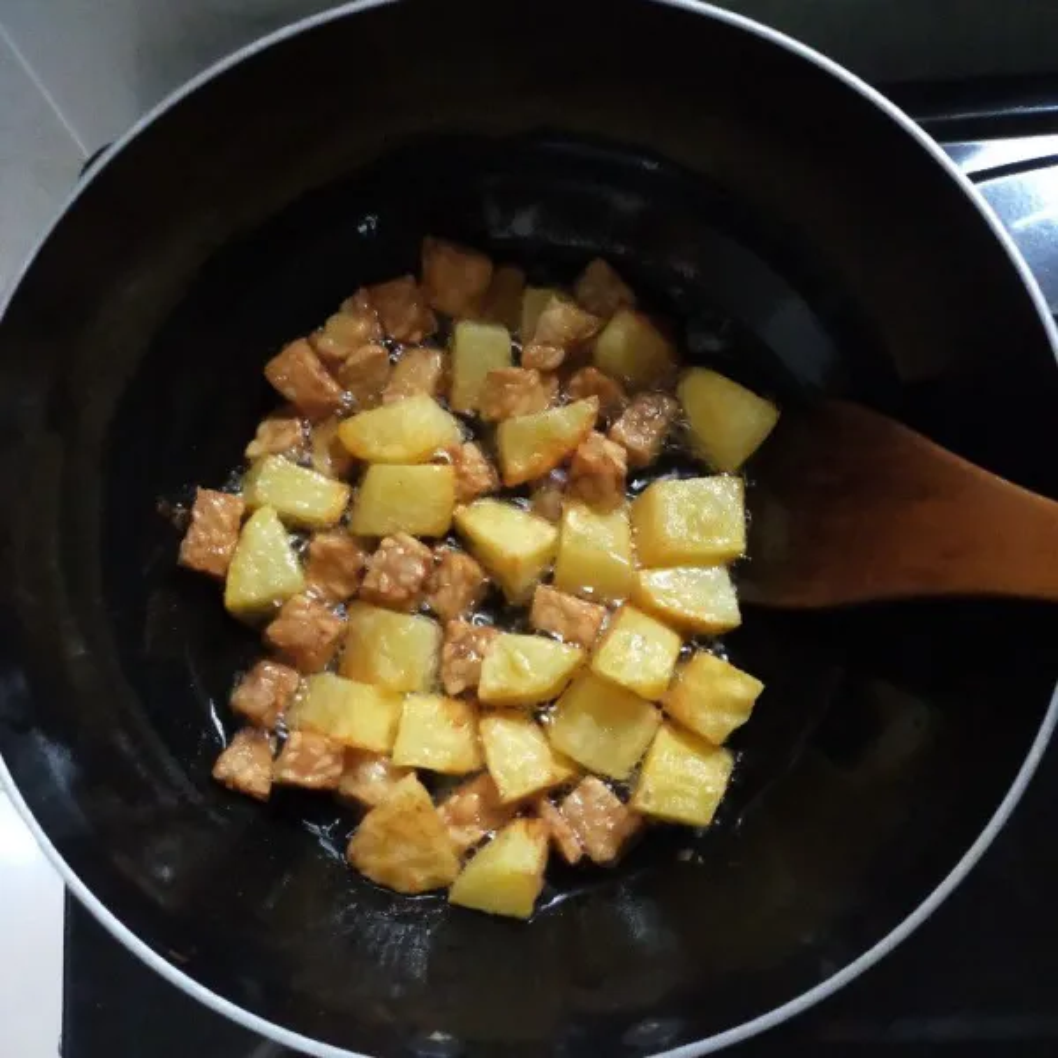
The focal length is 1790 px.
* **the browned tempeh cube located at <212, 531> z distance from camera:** 46.0 centimetres
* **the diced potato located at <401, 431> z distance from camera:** 46.9 centimetres
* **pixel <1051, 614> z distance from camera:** 40.7 centimetres
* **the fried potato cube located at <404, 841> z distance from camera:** 44.6 centimetres
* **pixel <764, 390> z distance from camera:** 48.3 centimetres
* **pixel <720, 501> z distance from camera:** 46.6 centimetres
